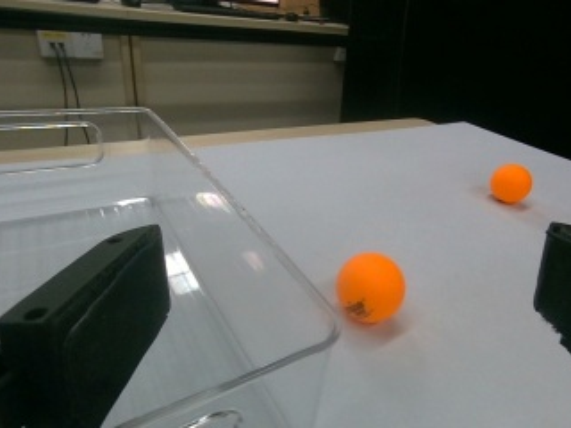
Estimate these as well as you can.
Of point (352, 252) and point (550, 25), nearest the camera position is point (352, 252).
Relative to the camera, point (24, 38) sits at a depth of 1.20 m.
The distance of point (352, 252) from point (268, 77) is about 1.49 m.
The z-distance from the camera to point (420, 40) is 1.27 m.
